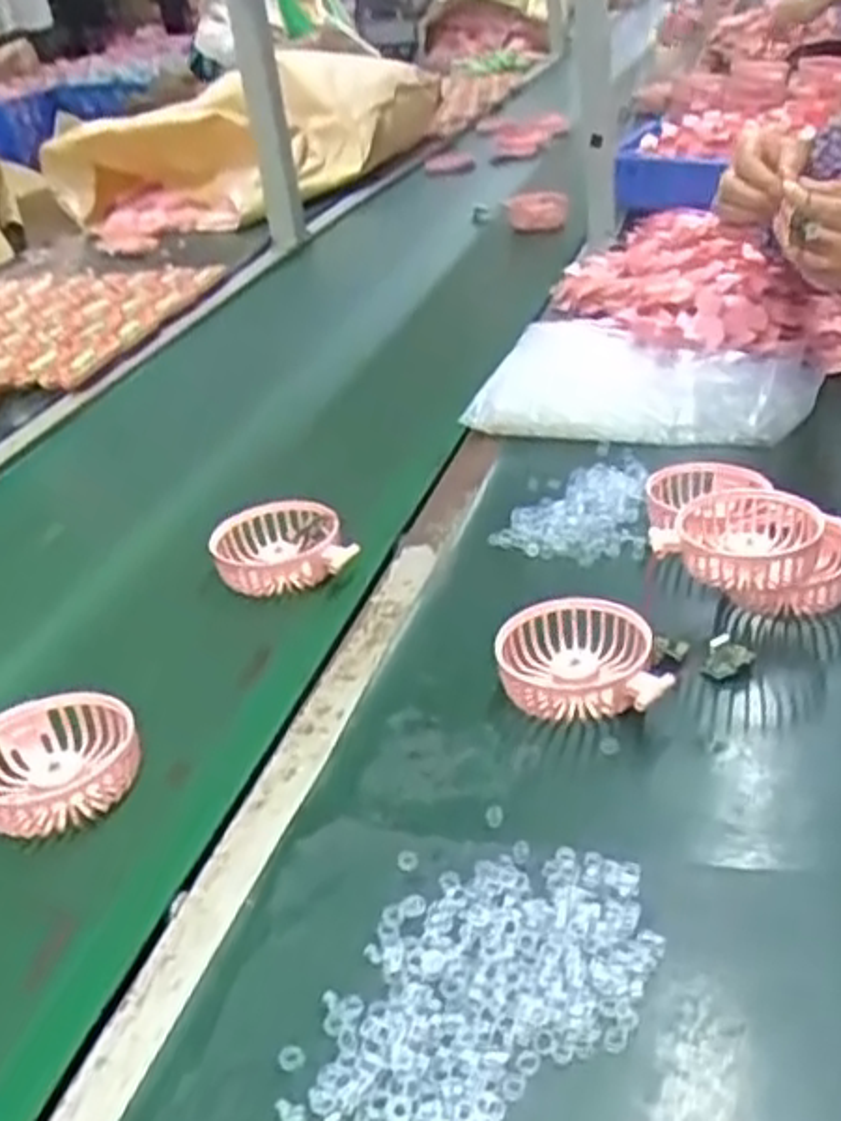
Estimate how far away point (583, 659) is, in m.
0.639
